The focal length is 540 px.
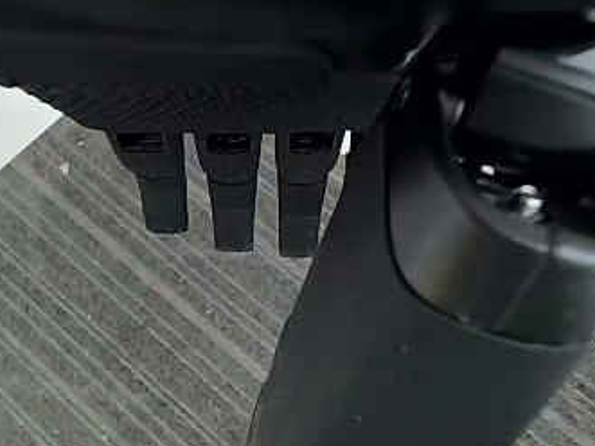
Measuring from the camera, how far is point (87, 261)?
57.6cm

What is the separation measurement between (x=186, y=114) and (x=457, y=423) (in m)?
0.059

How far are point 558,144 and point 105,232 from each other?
57.8cm

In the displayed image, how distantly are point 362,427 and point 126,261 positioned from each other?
1.762ft

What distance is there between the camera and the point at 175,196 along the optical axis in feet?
0.478

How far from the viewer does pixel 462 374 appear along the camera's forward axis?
6.3 centimetres

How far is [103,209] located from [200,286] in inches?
5.61

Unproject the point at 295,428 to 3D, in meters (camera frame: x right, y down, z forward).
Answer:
(0.000, 0.031, 0.082)

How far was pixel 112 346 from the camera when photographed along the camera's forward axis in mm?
549

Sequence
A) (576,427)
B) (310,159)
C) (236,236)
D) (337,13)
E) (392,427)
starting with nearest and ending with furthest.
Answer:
(337,13)
(392,427)
(310,159)
(236,236)
(576,427)

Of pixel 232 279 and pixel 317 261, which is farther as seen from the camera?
pixel 232 279

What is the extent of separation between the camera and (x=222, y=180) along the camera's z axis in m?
0.134

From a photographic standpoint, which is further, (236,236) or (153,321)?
(153,321)

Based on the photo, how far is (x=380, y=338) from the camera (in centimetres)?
6.5

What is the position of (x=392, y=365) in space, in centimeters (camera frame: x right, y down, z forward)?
(1.1, 1.7, 6.6)

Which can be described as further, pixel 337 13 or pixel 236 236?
pixel 236 236

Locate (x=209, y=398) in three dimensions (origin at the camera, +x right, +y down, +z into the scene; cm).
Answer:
(-8.8, 17.5, 53.3)

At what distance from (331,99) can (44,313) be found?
56.7cm

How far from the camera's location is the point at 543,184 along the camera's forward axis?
0.197ft

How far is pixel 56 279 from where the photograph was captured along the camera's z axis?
0.569m

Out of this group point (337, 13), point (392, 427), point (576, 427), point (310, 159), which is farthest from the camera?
point (576, 427)

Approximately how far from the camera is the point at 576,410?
0.520 meters

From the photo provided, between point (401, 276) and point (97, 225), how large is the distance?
0.576 m
